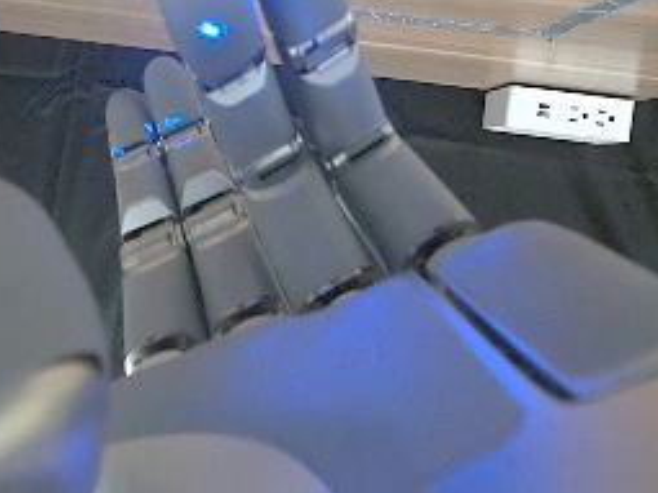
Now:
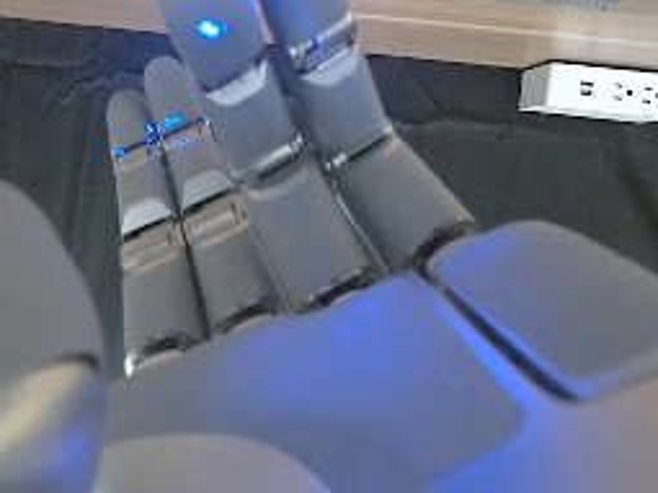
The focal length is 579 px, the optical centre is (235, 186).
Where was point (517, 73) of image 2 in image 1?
[480, 94]
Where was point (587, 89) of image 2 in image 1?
[544, 111]
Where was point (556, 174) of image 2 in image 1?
[517, 191]
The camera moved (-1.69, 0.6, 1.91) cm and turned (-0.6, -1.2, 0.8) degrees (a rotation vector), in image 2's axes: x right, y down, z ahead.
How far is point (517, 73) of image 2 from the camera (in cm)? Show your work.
Same point in image 1: (480, 94)
Lens distortion: small, but non-square pixels can throw off triangulation
Depth ≈ 67.5 cm
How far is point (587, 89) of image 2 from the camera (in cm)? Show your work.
Same point in image 1: (544, 111)
Lens distortion: small, but non-square pixels can throw off triangulation
Depth ≈ 61.1 cm
